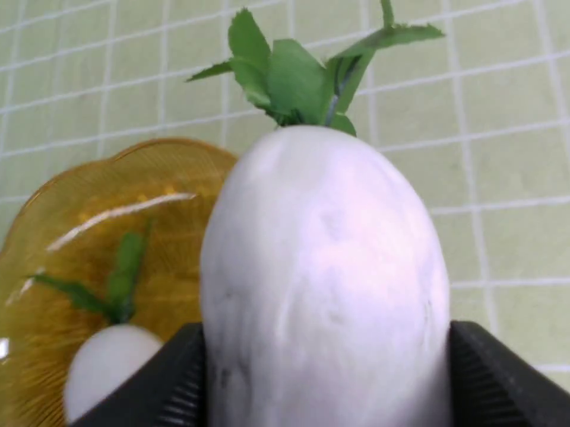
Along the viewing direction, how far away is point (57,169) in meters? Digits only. 0.375
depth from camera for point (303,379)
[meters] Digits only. 0.086
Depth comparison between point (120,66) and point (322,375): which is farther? point (120,66)
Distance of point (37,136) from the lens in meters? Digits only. 0.393
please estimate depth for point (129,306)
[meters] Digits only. 0.315
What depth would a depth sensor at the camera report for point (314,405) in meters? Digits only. 0.085
